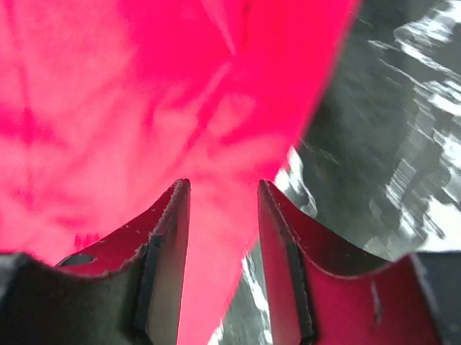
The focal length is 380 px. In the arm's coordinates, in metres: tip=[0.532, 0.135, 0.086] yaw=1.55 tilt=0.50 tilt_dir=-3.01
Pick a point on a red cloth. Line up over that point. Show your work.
Red cloth: pixel (106, 67)
Going straight down, the gripper lands at: (233, 130)
Gap right in the picture ≈ -0.067 m
Gap up in the picture ≈ 0.035 m
Picture right, in the arm's axes = (cos(yaw), sin(yaw)) = (cos(1.55), sin(1.55)) = (0.021, 1.000)
Picture up, in the arm's axes = (-sin(yaw), cos(yaw)) = (-1.000, 0.021)
Move = gap right × picture right + gap up × picture up = -0.067 × (0.021, 1.000) + 0.035 × (-1.000, 0.021) = (-0.036, -0.066) m
New position = tip + move = (0.532, 0.135) + (-0.036, -0.066) = (0.496, 0.069) m
Distance to move = √((-0.036)² + (-0.066)²) = 0.075 m
Already lined up (within 0.02 m)? 0.075 ≥ 0.02, so no
